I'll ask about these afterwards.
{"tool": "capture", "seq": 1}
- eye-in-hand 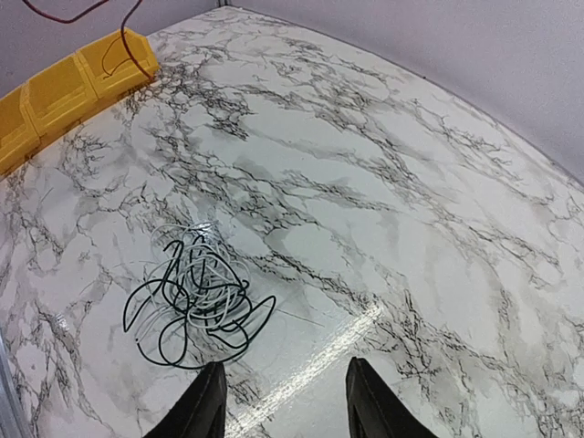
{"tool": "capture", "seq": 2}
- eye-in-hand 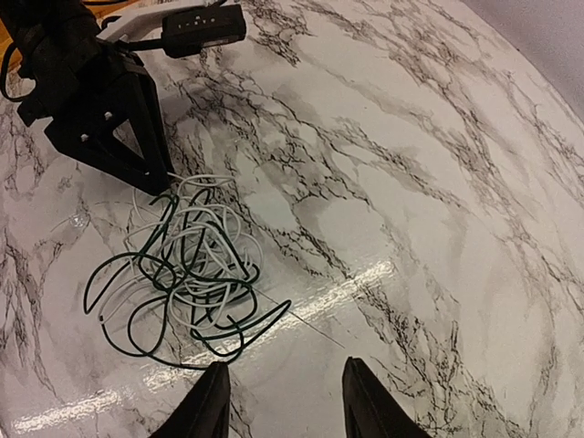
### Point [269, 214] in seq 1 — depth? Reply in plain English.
Depth: 314 millimeters.

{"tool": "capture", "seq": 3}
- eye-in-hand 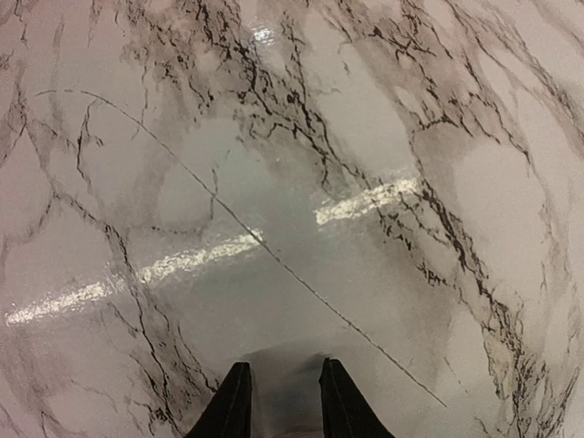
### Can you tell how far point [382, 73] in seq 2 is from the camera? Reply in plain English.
272 millimeters or so.

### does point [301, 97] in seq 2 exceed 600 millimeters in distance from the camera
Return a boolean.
False

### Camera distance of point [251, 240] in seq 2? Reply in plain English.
The depth is 209 millimeters.

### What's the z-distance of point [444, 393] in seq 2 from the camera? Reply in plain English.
The depth is 167 millimeters.

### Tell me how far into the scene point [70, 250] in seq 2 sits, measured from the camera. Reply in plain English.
It's roughly 206 millimeters from the lens.

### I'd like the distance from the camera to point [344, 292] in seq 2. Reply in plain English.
I'd estimate 195 millimeters.

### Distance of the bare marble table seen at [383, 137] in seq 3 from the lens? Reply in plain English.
99 millimeters or so.

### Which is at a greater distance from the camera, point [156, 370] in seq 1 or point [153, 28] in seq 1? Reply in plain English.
point [153, 28] in seq 1

